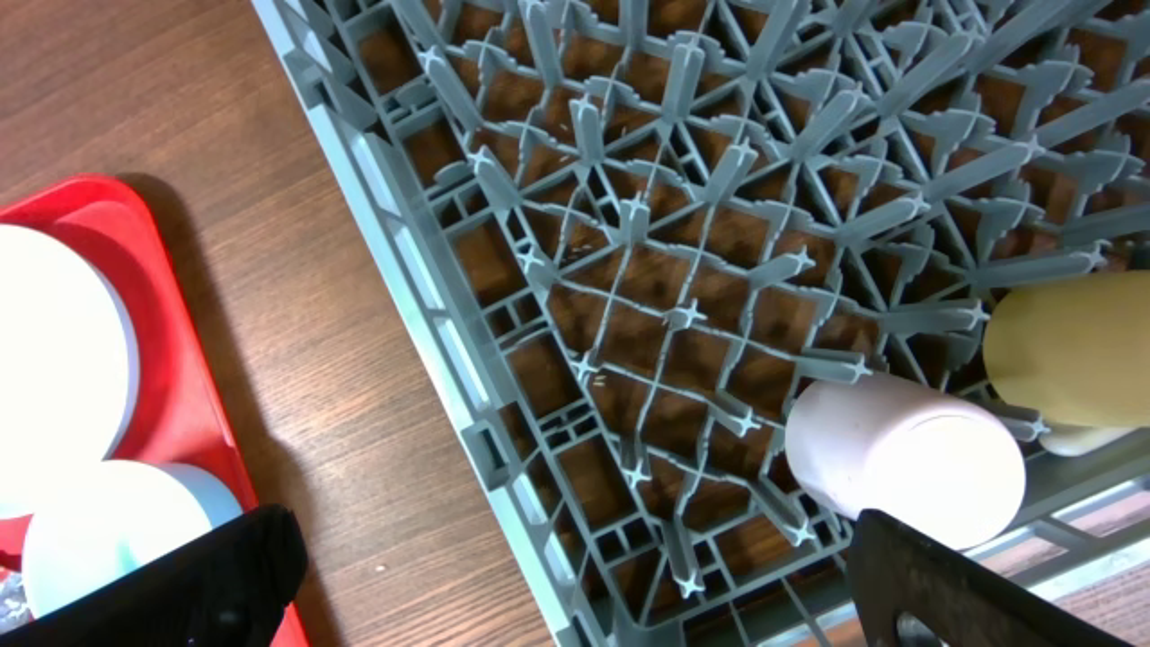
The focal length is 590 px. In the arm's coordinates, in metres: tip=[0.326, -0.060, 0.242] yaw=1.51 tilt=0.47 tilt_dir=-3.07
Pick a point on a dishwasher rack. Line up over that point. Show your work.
Dishwasher rack: at (593, 326)
Going straight down, the gripper lands at: (600, 397)
Gap right in the image ≈ -0.004 m
Gap up in the image ≈ 0.041 m
Image right, in the arm's axes = (cos(yaw), sin(yaw)) = (cos(1.51), sin(1.51)) = (0.061, 0.998)
Image up, in the arm's axes = (-sin(yaw), cos(yaw)) = (-0.998, 0.061)
Move = gap right × image right + gap up × image up = -0.004 × (0.061, 0.998) + 0.041 × (-0.998, 0.061) = (-0.041, -0.001) m
Goal = tip + move = (0.326, -0.060) + (-0.041, -0.001) = (0.285, -0.061) m
Length of the move = √((-0.041)² + (-0.001)²) = 0.041 m
Lined up before the move (within 0.02 m)? 0.041 ≥ 0.02, so no
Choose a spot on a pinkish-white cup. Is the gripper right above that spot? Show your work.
Pinkish-white cup: at (906, 459)
Going straight down, the gripper lands at: (600, 397)
Gap right in the image ≈ 0.116 m
Gap up in the image ≈ -0.011 m
Image right, in the arm's axes = (cos(yaw), sin(yaw)) = (cos(1.51), sin(1.51)) = (0.061, 0.998)
Image up, in the arm's axes = (-sin(yaw), cos(yaw)) = (-0.998, 0.061)
Move = gap right × image right + gap up × image up = 0.116 × (0.061, 0.998) + (-0.011) × (-0.998, 0.061) = (0.018, 0.115) m
Goal = tip + move = (0.326, -0.060) + (0.018, 0.115) = (0.344, 0.055) m
Length of the move = √(0.018² + 0.115²) = 0.116 m
Lined up (within 0.02 m)? 0.116 ≥ 0.02, so no
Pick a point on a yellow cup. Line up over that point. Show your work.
Yellow cup: at (1070, 351)
Going straight down, the gripper lands at: (600, 397)
Gap right in the image ≈ 0.203 m
Gap up in the image ≈ 0.028 m
Image right, in the arm's axes = (cos(yaw), sin(yaw)) = (cos(1.51), sin(1.51)) = (0.061, 0.998)
Image up, in the arm's axes = (-sin(yaw), cos(yaw)) = (-0.998, 0.061)
Move = gap right × image right + gap up × image up = 0.203 × (0.061, 0.998) + 0.028 × (-0.998, 0.061) = (-0.016, 0.204) m
Goal = tip + move = (0.326, -0.060) + (-0.016, 0.204) = (0.310, 0.144) m
Length of the move = √((-0.016)² + 0.204²) = 0.205 m
Lined up before the move (within 0.02 m)? 0.205 ≥ 0.02, so no
